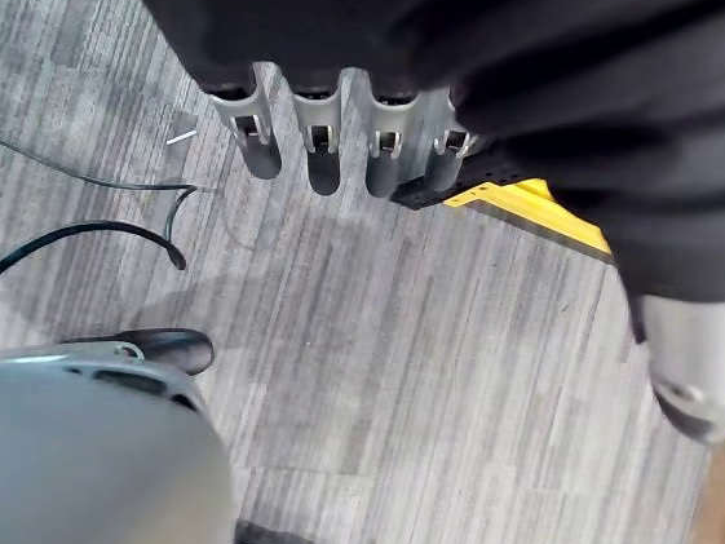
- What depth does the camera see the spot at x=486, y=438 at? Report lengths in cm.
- It's roughly 78.3cm from the lens.
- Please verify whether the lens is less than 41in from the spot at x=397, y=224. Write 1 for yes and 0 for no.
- 1
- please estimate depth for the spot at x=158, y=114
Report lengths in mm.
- 568mm or so.
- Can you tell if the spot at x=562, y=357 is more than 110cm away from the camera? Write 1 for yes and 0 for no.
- 0
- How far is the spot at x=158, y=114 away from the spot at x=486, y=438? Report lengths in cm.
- About 78.9cm.
